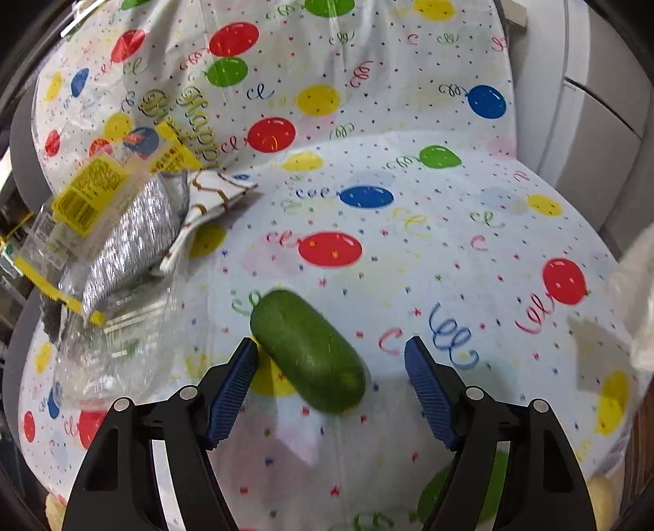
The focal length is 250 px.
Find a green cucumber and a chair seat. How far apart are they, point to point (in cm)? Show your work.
Green cucumber: at (309, 349), depth ≈ 9.8 cm
Chair seat: at (409, 253), depth ≈ 16.0 cm
Offset in the image plane ≈ 7.6 cm
Depth offset = 16.0 - 9.8 = 6.2 cm
Total distance = sqrt(offset in the image plane^2 + depth offset^2) = sqrt(7.6^2 + 6.2^2) = 9.8 cm
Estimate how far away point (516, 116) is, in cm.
20.4
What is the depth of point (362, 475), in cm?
8.4
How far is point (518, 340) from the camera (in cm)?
11.1
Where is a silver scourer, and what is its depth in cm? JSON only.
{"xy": [123, 241], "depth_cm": 12.4}
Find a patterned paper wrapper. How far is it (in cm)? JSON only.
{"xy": [213, 196], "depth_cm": 17.4}
